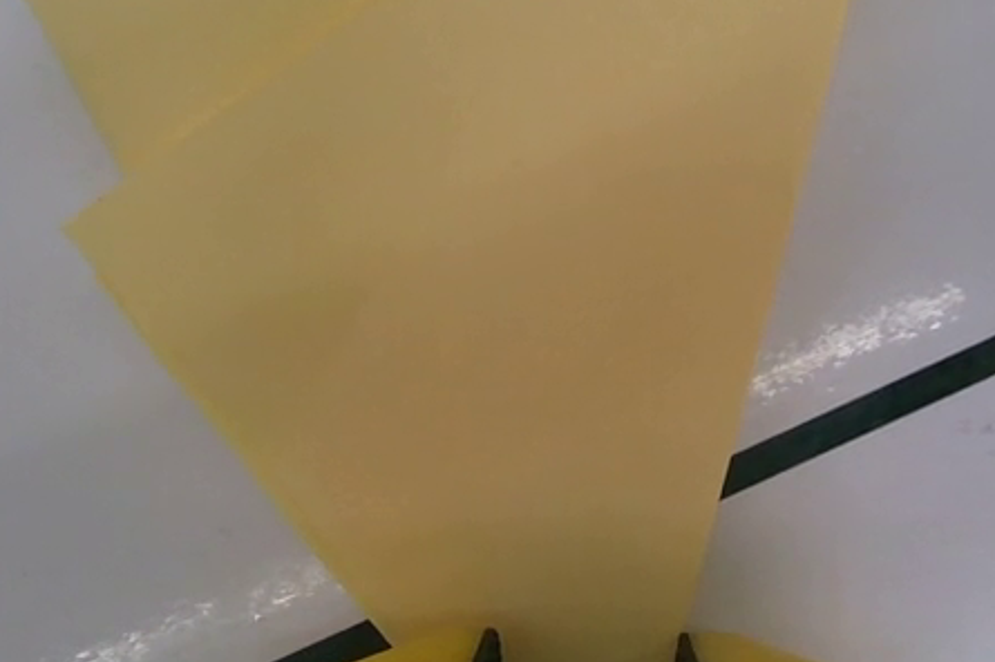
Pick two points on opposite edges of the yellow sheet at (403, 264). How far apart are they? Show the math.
True size ≈ 7.6 cm
Edges: (119, 190), (751, 355)
Size in pixels = sqrt((751 - 119)^2 + (355 - 190)^2) = 653 px
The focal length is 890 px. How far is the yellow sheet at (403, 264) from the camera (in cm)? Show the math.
Depth = focal length * true size / size in pixels = 890 * 7.6 / 653 = 10.4 cm
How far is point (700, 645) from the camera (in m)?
0.09
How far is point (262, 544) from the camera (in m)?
0.10
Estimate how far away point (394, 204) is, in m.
0.10
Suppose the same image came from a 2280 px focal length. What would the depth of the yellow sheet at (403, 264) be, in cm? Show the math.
Depth = focal length * true size / size in pixels = 2280 * 7.6 / 653 = 26.5 cm
